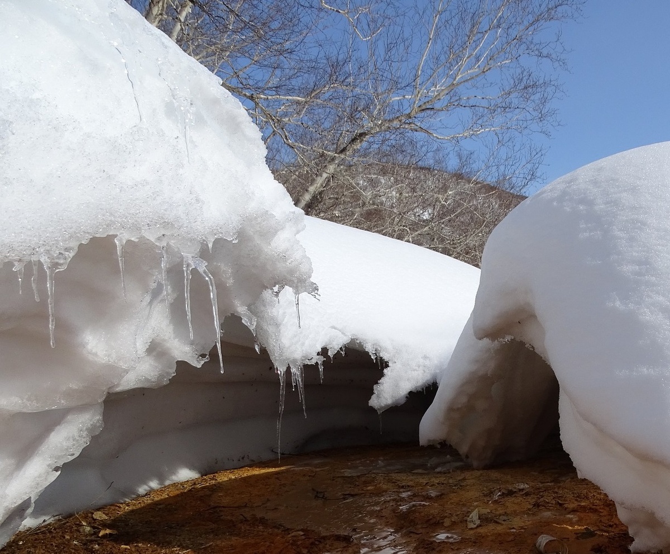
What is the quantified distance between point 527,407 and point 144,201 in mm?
1626

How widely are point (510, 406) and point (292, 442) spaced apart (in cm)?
113

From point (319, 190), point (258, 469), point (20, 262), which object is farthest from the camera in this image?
point (319, 190)

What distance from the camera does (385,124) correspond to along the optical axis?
743cm

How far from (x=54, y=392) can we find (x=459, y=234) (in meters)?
8.15

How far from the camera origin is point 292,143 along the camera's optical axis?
6422mm

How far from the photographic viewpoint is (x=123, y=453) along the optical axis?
6.57ft

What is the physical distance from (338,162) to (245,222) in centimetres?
620

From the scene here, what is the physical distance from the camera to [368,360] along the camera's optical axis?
2723mm

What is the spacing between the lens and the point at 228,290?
4.89ft

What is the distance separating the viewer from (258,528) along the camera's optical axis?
1656 millimetres

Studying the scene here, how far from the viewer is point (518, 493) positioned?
67.8 inches

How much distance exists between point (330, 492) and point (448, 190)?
7.19 metres

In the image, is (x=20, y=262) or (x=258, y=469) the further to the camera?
(x=258, y=469)

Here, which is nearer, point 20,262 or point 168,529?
point 20,262

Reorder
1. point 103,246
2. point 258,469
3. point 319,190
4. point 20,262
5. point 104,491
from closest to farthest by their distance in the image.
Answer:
point 20,262, point 103,246, point 104,491, point 258,469, point 319,190

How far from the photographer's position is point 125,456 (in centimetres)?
201

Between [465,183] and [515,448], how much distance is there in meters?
7.58

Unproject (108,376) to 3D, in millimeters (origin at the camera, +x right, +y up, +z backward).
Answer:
(-563, -247, -1304)

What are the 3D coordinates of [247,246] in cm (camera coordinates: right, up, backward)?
(-23, 8, -139)

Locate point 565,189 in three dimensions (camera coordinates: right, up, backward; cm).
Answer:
(58, 22, -132)

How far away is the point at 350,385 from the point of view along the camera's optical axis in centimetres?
282

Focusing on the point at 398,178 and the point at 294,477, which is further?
the point at 398,178
